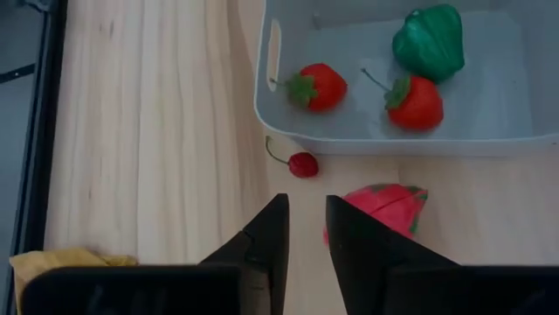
### What three-part shift, in the hand's frame, reaches the produce at pixel <428, 45>?
Right: 9.4 centimeters, up: 6.4 centimeters, forward: 12.0 centimeters

### Give the distance from the end effector fingertips to the red cherry at pixel <303, 164>.
12.9 centimeters

